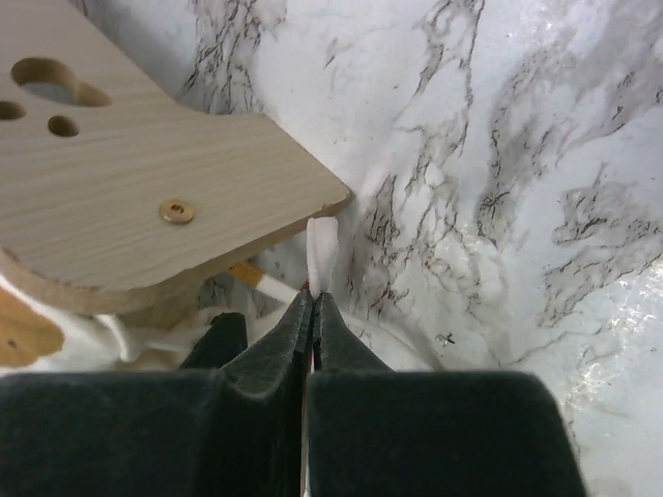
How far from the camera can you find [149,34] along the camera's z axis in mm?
262

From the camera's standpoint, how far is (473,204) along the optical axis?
0.609 ft

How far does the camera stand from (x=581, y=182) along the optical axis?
0.159 meters

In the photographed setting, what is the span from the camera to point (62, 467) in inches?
1.14

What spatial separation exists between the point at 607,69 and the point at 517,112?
3.2 cm

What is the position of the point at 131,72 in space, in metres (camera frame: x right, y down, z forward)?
(-0.095, -0.083, 0.188)

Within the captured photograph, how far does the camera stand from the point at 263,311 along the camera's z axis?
27.9 cm

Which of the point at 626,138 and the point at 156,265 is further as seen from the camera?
the point at 626,138

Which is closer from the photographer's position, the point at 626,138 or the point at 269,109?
the point at 626,138

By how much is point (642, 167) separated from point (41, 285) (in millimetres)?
200

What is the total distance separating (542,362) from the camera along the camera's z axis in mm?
193

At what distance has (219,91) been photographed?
246 millimetres

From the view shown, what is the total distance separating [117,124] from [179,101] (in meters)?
0.123

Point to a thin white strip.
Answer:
[322,249]

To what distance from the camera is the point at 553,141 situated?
0.525 ft

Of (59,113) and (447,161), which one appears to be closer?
(59,113)

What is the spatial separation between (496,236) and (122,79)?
0.183 meters

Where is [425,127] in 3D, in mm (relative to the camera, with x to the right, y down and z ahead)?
(42, -57, 186)
